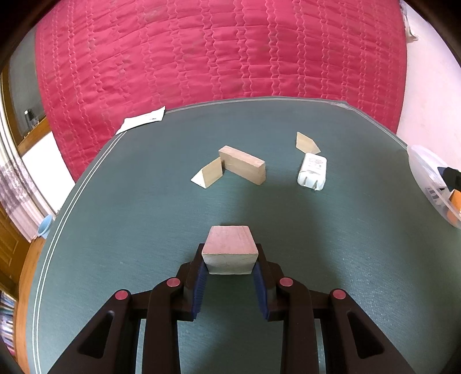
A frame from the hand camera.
[request] Could you figure out which of the long wooden block at pixel (243, 164) and the red quilted cover at pixel (216, 51) is farther away?
[reply] The farther one is the red quilted cover.
[request] Tell me how wide the pale wooden block at pixel (229, 248) is. [inches]
[reply] About 1.2 inches across.
[request] Measure the wooden wedge at pixel (208, 174) for me, longest side. [inches]
[reply] That's around 1.4 inches.
[request] Please tell me whether the white charger at pixel (312, 175) or the white paper at pixel (143, 121) is farther from the camera.
[reply] the white paper
